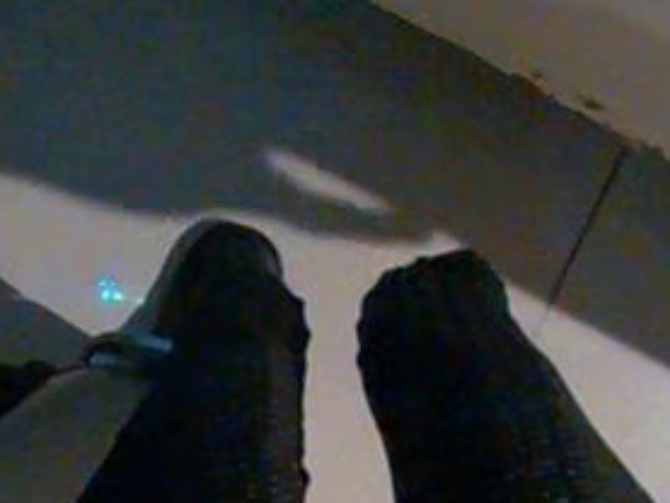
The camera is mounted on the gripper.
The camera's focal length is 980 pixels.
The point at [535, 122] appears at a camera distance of 24.6 inches.
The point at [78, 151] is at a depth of 24.0 inches.
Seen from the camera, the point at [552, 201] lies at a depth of 24.5 inches.
